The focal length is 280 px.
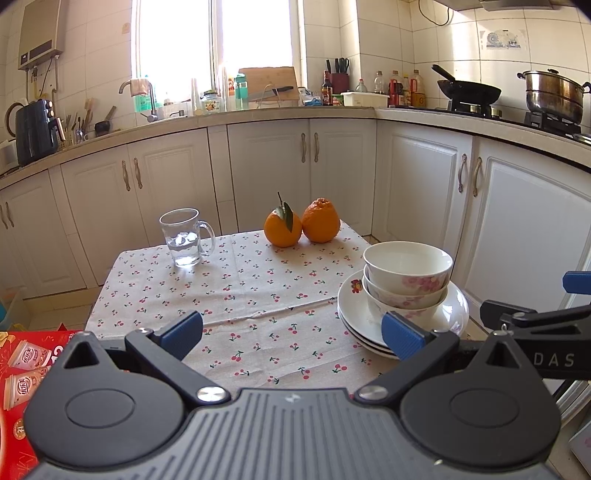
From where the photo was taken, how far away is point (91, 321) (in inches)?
14.25

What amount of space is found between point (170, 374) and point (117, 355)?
0.029 metres

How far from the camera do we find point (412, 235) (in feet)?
3.960

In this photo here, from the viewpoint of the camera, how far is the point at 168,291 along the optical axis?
442 millimetres

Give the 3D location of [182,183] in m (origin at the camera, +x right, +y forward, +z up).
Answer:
(-0.492, 1.141, 0.287)

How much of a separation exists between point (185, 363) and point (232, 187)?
1.018 metres

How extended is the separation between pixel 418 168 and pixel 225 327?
3.429ft

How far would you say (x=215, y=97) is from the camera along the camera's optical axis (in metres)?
1.361

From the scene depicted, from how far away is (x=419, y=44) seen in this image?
1.276 metres

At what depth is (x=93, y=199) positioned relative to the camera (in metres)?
1.021

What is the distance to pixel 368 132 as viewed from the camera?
1281 mm

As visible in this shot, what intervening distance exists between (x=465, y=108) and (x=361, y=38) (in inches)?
33.16

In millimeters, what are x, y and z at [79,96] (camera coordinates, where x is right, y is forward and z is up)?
(-1275, 1085, 905)

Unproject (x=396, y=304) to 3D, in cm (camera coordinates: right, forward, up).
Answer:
(11.3, 27.9, -6.1)

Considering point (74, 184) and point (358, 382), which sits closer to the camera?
point (358, 382)

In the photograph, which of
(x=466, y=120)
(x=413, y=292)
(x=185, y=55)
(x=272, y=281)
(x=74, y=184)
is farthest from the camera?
(x=185, y=55)

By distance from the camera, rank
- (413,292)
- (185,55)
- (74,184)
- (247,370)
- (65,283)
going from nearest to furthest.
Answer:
(413,292), (247,370), (74,184), (65,283), (185,55)

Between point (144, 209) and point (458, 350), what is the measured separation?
4.278 feet

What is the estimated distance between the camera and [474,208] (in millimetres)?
820

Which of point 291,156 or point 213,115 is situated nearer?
point 213,115

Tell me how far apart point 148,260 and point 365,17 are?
5.672 ft

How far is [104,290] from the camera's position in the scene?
0.434m

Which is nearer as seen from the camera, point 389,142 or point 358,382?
point 358,382
